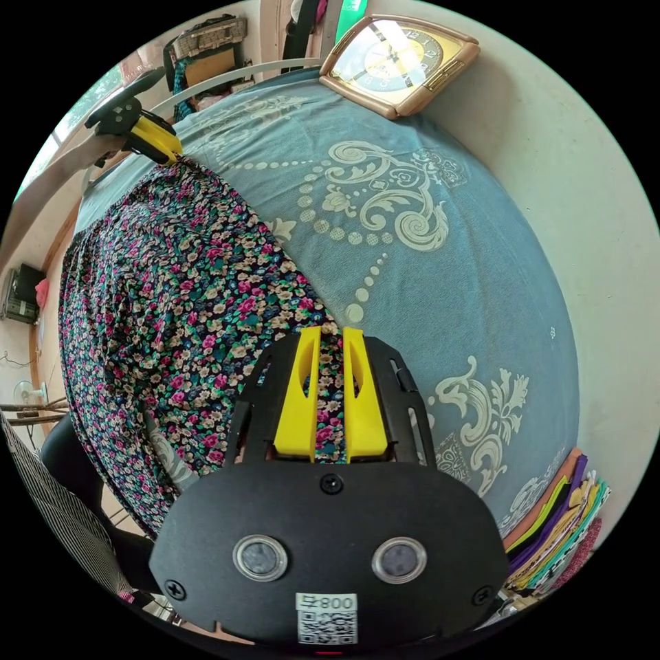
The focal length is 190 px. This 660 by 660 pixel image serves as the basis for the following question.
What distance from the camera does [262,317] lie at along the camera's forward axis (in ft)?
0.658

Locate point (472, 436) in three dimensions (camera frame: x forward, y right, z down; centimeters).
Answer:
(21.5, 20.6, 14.6)

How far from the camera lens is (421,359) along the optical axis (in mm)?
218

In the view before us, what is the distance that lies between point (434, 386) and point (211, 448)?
28.1 centimetres

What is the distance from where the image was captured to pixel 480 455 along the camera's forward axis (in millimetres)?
215

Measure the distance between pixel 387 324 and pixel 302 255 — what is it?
13.0cm

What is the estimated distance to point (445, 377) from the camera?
0.218 meters

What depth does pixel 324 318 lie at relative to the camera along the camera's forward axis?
207 mm

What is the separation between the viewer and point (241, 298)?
0.203 meters

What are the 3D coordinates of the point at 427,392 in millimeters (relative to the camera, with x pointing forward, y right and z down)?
(215, 118, 68)

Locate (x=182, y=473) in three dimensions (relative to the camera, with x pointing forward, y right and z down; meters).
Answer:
(0.177, -0.207, 0.188)

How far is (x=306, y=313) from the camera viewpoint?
0.685 feet

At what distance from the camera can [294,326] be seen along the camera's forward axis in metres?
0.204

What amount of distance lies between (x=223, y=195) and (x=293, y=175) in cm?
10.8

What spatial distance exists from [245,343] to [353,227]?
195 millimetres

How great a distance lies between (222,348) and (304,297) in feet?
0.350

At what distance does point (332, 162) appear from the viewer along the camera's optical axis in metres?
0.237

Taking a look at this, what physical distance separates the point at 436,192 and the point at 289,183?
0.784 feet
